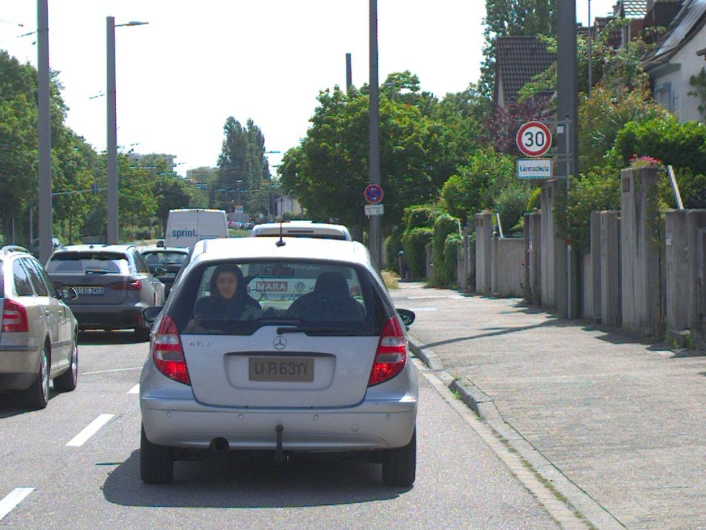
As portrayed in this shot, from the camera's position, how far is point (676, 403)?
20.3 m

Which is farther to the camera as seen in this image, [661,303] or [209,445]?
[661,303]

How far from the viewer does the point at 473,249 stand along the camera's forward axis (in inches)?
2720

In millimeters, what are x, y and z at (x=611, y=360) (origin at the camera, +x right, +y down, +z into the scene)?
(3103, 1137, 27149)

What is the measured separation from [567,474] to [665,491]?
53.6 inches

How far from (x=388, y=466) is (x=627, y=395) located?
7.60 m

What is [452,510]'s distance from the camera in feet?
43.1

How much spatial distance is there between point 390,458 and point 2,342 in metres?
6.59

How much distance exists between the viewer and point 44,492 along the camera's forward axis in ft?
45.3

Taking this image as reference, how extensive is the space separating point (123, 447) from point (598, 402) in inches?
211

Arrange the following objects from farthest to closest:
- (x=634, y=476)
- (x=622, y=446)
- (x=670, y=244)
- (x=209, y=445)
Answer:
1. (x=670, y=244)
2. (x=622, y=446)
3. (x=634, y=476)
4. (x=209, y=445)

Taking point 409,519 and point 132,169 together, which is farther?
point 132,169

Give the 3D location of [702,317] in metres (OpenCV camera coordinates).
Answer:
(4.50, 0.67, 29.18)

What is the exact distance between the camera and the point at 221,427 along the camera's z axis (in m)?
13.4

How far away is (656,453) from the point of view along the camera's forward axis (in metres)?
16.3

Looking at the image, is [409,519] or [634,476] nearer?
[409,519]

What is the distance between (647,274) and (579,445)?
16.6 meters

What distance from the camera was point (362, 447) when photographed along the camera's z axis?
44.0 ft

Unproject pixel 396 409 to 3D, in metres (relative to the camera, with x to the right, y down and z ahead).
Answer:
(0.26, 0.86, 13.45)

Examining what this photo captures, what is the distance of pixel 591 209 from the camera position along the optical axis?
1510 inches

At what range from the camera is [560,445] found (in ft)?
56.6

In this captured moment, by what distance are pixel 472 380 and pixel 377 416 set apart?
1045cm

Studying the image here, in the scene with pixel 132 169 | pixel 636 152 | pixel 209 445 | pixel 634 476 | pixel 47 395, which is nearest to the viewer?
pixel 209 445
